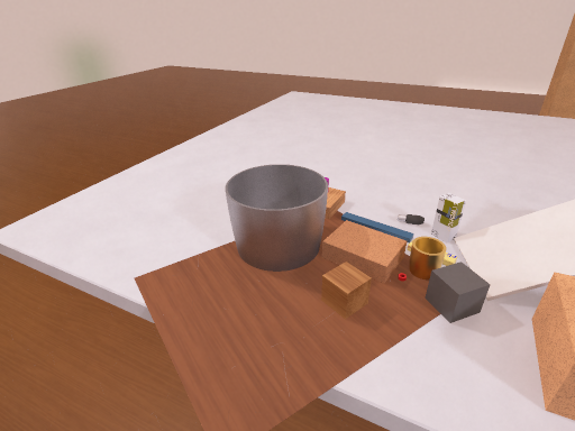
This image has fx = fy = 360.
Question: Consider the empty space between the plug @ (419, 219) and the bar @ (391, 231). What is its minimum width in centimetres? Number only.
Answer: 3

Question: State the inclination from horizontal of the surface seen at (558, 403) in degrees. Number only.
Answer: 90

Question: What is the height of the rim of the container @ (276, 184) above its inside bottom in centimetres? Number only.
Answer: 9

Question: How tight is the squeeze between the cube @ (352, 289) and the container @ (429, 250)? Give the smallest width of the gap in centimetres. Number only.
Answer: 8

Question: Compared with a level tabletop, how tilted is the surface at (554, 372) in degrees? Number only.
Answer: 90

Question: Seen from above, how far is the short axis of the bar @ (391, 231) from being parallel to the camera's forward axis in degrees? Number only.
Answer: 36

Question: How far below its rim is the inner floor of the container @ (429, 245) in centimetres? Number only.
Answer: 4

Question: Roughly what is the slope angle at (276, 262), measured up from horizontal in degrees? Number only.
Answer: 83

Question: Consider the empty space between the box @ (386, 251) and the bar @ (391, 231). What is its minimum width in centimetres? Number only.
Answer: 4

